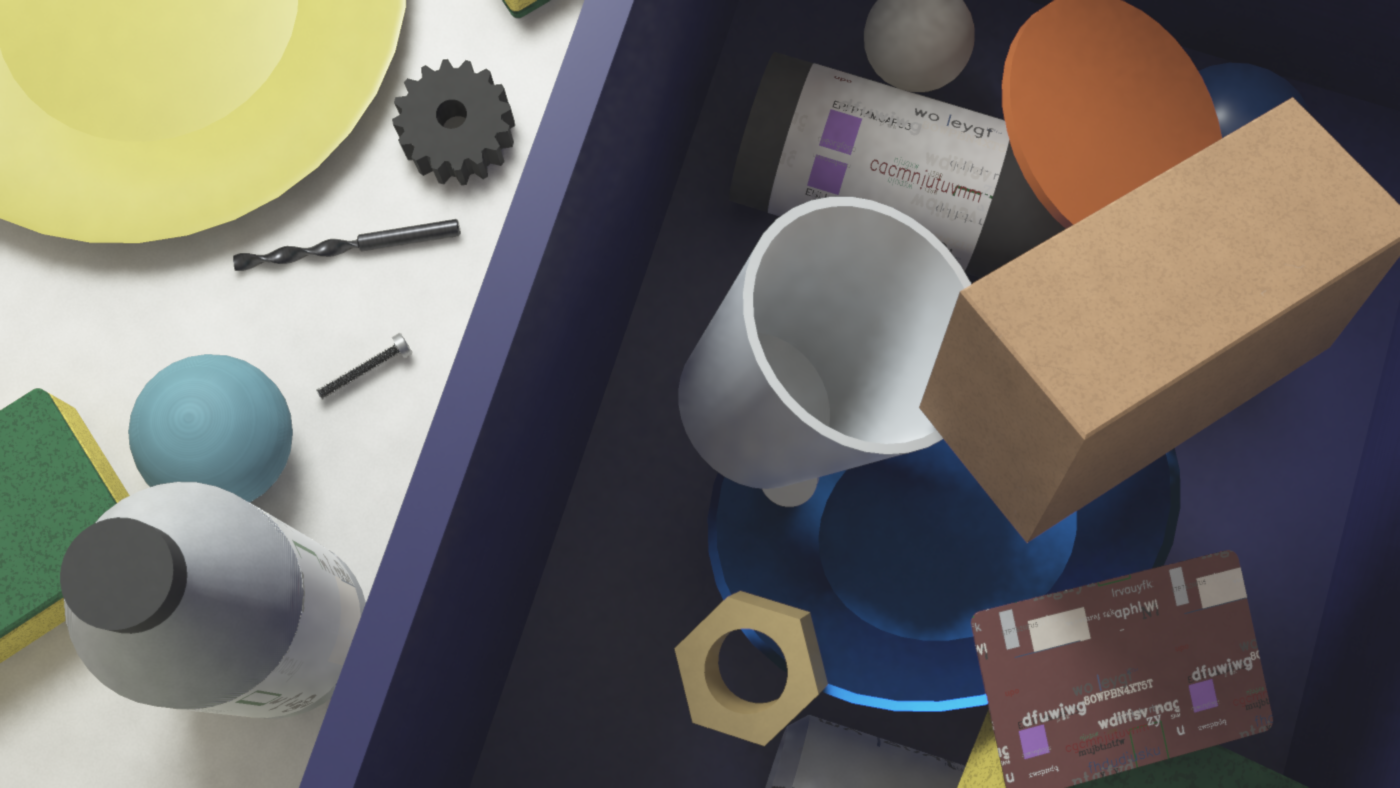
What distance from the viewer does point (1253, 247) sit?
446 millimetres

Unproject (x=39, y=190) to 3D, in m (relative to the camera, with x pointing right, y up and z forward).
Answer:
(-0.250, 0.077, 0.652)

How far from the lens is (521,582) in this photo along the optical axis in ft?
1.911

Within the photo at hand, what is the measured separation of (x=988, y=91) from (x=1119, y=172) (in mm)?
107

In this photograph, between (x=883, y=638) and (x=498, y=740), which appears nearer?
(x=883, y=638)

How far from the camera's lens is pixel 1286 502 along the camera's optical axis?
63.8 cm

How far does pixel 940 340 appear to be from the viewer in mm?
522

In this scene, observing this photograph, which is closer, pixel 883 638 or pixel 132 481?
pixel 883 638

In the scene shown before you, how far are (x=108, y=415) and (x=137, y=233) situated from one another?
0.069 m

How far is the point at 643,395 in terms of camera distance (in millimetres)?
646

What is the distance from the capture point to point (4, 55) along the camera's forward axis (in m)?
0.673

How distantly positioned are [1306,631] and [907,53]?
0.836ft

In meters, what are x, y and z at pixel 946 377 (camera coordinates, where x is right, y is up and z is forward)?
(0.067, 0.004, 0.468)

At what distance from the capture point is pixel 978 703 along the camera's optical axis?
50.2 centimetres

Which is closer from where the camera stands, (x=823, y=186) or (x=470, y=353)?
(x=470, y=353)

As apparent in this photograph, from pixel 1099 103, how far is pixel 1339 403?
6.28 inches

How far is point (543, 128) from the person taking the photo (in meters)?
0.439
